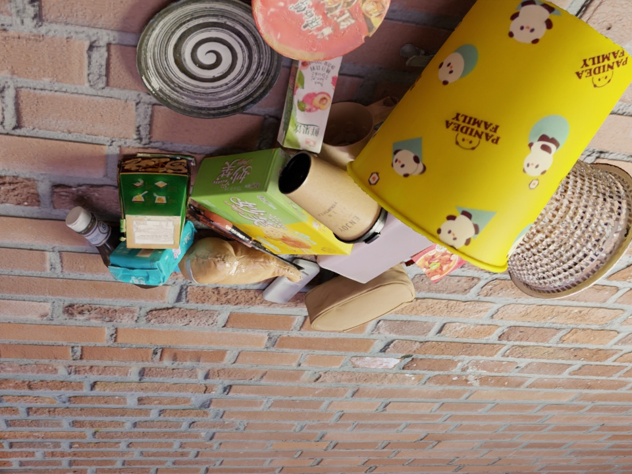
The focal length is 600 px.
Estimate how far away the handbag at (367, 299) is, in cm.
114.7
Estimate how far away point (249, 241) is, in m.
0.924
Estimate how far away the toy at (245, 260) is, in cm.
103.6
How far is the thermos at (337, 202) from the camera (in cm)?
79.0
